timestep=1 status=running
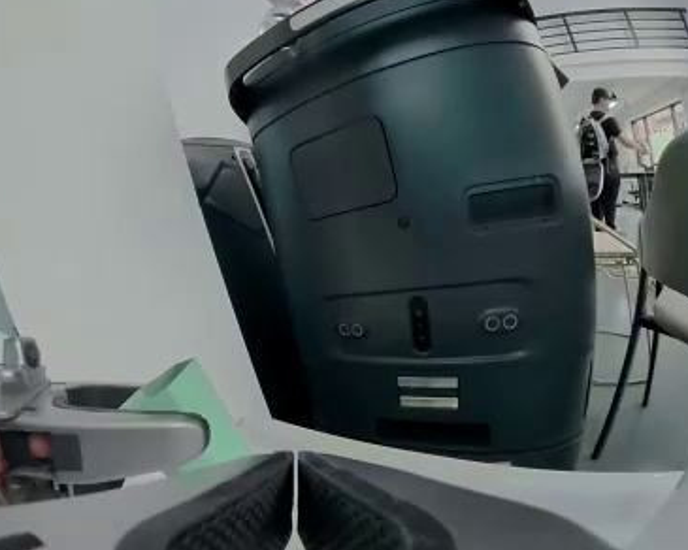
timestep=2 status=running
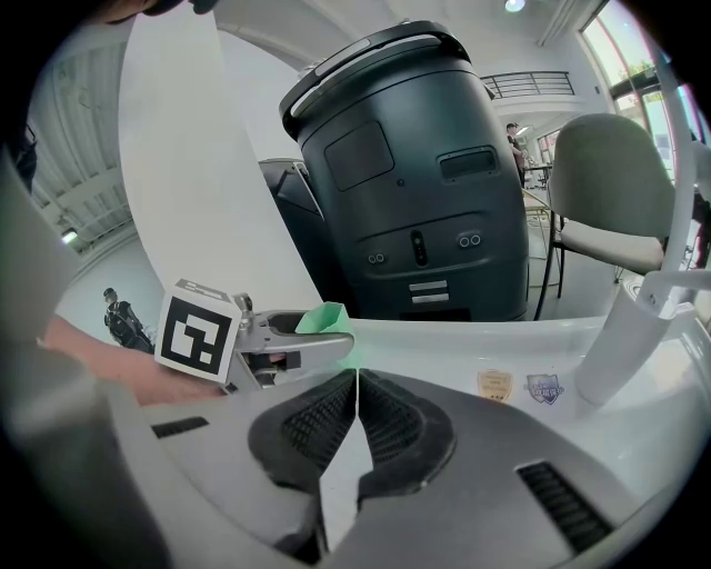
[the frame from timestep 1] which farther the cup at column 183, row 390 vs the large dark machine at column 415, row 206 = large dark machine
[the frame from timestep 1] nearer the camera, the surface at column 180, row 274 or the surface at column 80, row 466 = surface at column 80, row 466
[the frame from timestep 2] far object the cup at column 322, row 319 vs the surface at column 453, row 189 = surface at column 453, row 189
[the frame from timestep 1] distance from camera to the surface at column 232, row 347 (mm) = 352
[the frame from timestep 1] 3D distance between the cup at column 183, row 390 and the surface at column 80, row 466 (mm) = 66
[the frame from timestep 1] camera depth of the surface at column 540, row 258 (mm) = 353
